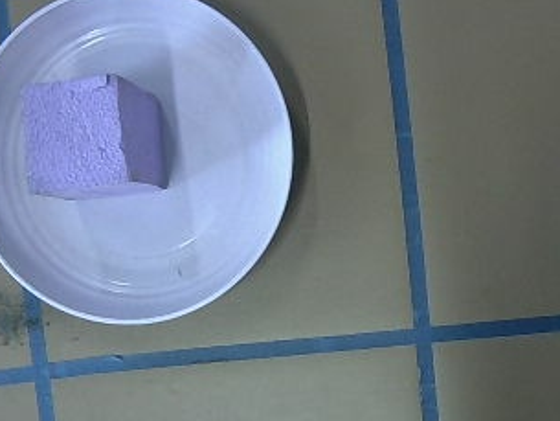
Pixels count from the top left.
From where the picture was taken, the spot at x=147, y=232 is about 533 mm away.
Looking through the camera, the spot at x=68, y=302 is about 521 mm away.
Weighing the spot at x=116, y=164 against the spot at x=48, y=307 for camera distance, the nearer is the spot at x=116, y=164.
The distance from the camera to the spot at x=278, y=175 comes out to 507 mm.
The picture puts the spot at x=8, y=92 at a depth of 539 mm.
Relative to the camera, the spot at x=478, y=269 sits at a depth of 501 mm.
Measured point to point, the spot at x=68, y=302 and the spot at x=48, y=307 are 33 mm apart.
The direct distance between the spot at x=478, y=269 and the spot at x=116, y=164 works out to 217 mm.
